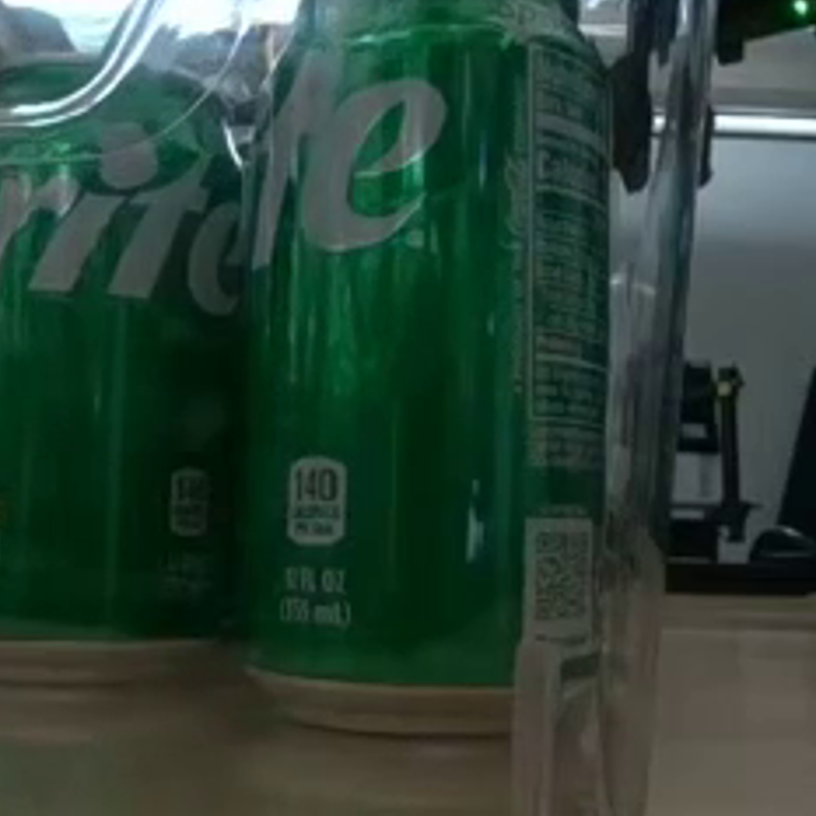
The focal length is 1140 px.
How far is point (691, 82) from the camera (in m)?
0.447
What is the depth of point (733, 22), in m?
0.465
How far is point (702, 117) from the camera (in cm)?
45.7
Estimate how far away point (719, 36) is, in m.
0.475
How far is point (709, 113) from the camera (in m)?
0.466
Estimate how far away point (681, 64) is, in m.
0.440
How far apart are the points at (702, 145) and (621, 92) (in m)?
0.042
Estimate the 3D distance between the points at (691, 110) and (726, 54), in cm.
6.2
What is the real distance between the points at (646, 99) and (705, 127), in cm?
4.2
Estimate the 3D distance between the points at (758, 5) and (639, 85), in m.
0.066
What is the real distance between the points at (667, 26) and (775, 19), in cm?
4.3
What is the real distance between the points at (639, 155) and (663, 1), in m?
0.081
